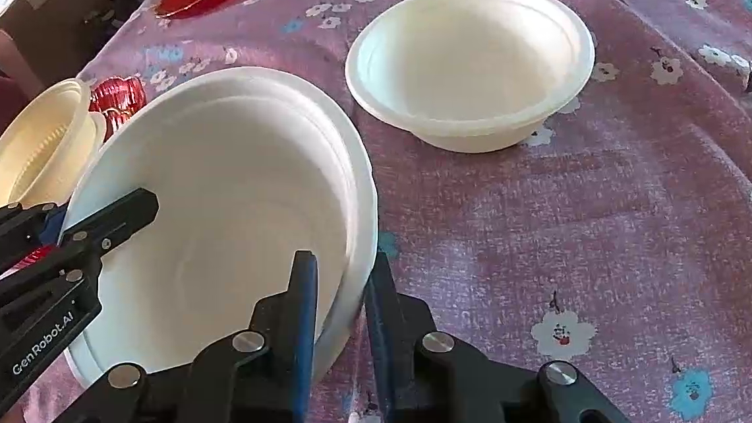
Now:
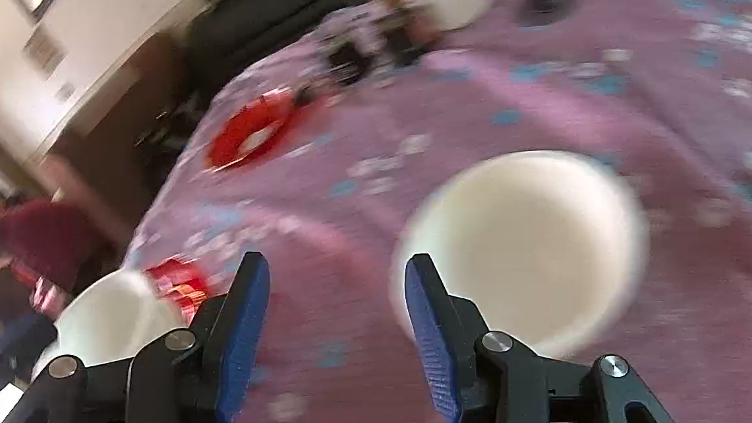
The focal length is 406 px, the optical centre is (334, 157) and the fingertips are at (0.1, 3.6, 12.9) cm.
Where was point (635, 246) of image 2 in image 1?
[583, 65]
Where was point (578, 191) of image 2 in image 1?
[529, 17]
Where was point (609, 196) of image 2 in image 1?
[561, 24]
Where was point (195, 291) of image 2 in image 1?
[127, 108]
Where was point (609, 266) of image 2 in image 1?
[554, 79]
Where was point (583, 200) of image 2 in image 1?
[534, 25]
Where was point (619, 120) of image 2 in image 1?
out of view
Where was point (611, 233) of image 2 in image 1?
[559, 54]
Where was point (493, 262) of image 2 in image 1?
[436, 75]
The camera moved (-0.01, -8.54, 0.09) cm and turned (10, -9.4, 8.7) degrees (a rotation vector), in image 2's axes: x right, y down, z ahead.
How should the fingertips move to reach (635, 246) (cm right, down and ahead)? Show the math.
Match in image 1: (583, 65)
Lens distortion: too large to triangulate
Estimated depth ~ 15.0 cm
Right of the camera ~ 14.3 cm
Down from the camera ~ 4.2 cm
Offset = (right, down, depth) - fingertips = (14.3, 4.2, 15.0) - (0.1, 3.6, 12.9) = (14.2, 0.6, 2.1) cm
Is that point where the fingertips would close? no
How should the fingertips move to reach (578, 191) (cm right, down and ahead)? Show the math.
Match in image 1: (529, 17)
Lens distortion: too large to triangulate
Estimated depth ~ 20.3 cm
Right of the camera ~ 14.1 cm
Down from the camera ~ 2.0 cm
Offset = (right, down, depth) - fingertips = (14.1, 2.0, 20.3) - (0.1, 3.6, 12.9) = (14.0, -1.6, 7.4) cm
Is that point where the fingertips would close? no
